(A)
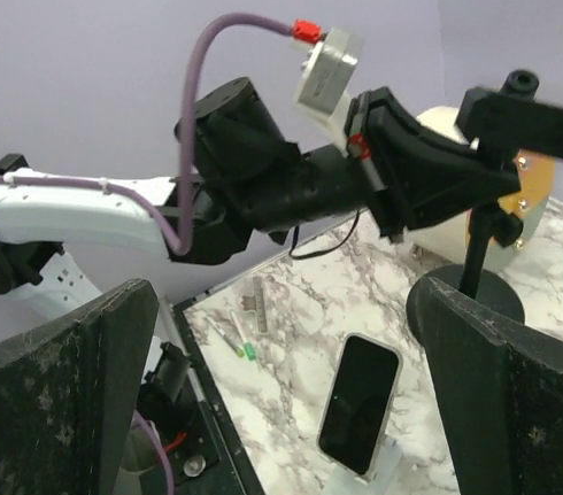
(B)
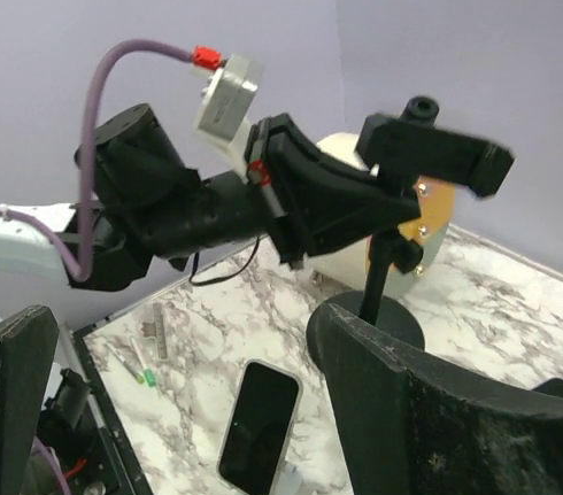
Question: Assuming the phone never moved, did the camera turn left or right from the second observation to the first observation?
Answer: left

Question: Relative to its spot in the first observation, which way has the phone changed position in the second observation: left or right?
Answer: left

